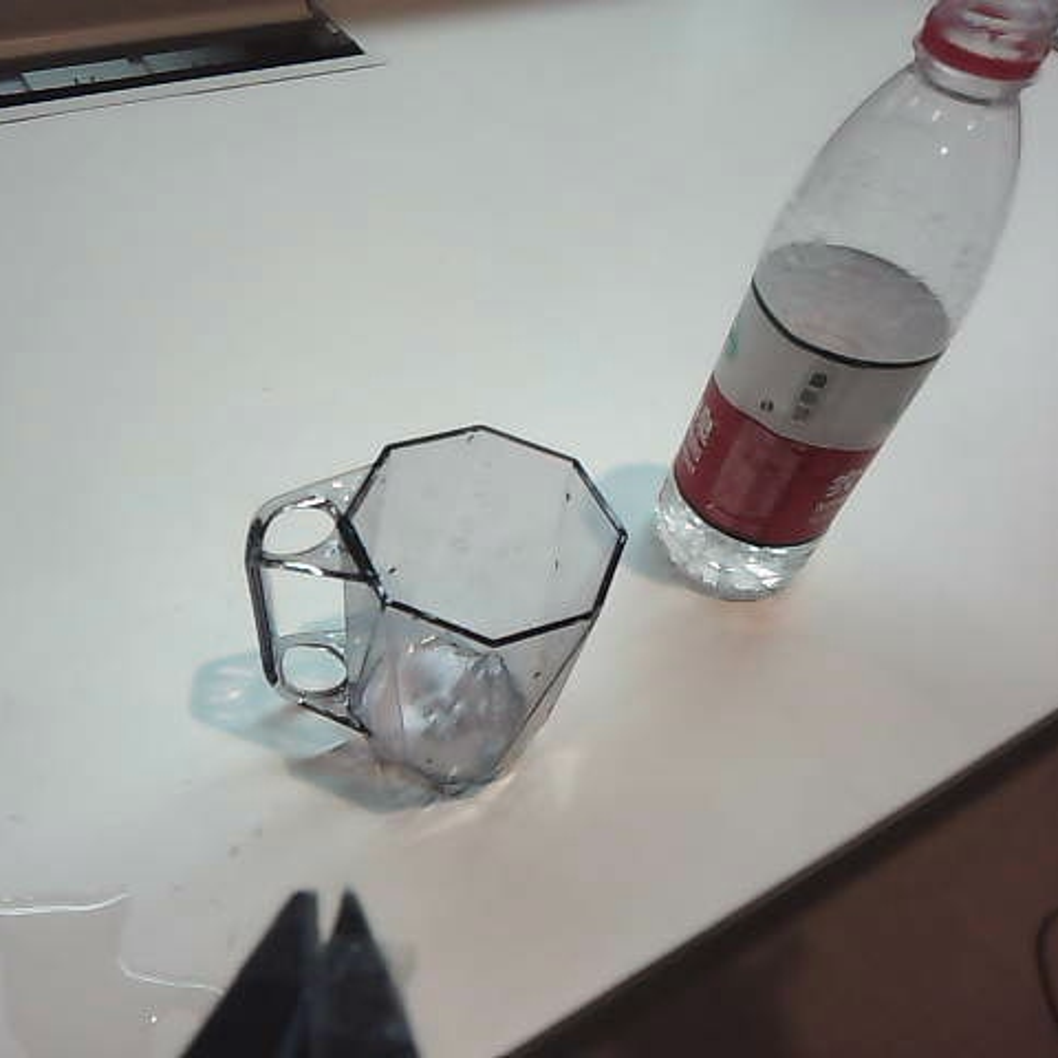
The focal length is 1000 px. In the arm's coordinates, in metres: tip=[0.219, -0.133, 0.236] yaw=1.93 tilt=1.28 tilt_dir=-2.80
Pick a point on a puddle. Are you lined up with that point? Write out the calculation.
Puddle: at (31, 904)
Spot straight below the gripper: below the picture
Gap right in the picture ≈ -0.095 m
Gap up in the picture ≈ 0.090 m
Picture right, in the arm's axes = (cos(yaw), sin(yaw)) = (cos(1.93), sin(1.93)) = (-0.352, 0.936)
Picture up, in the arm's axes = (-sin(yaw), cos(yaw)) = (-0.936, -0.352)
Move = gap right × picture right + gap up × picture up = -0.095 × (-0.352, 0.936) + 0.090 × (-0.936, -0.352) = (-0.051, -0.121) m
New position = tip + move = (0.219, -0.133) + (-0.051, -0.121) = (0.168, -0.254) m
Length of the move = √((-0.051)² + (-0.121)²) = 0.131 m
Lined up (within 0.02 m)? 0.131 ≥ 0.02, so no
